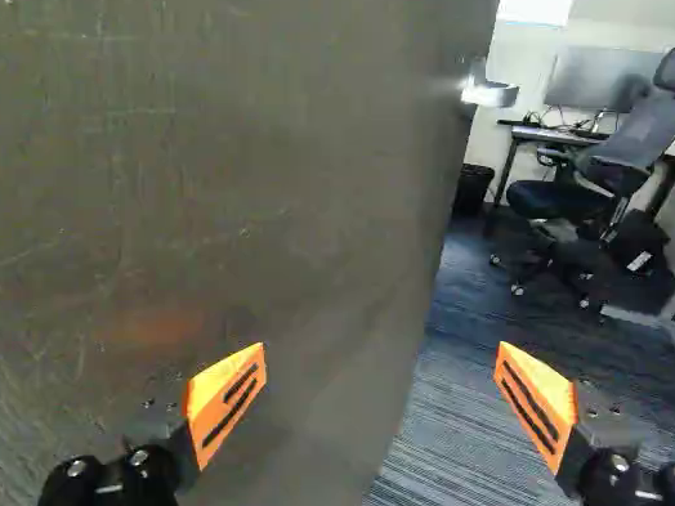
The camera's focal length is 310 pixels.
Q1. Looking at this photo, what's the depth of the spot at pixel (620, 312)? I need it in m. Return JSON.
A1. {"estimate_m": 1.40}

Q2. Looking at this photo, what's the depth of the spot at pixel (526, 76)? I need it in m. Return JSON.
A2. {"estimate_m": 2.28}

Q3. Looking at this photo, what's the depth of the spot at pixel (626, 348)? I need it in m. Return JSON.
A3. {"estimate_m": 1.26}

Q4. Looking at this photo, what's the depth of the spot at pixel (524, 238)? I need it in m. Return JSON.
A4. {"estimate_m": 2.30}

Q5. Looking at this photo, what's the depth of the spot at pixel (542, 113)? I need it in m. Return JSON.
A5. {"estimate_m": 2.31}

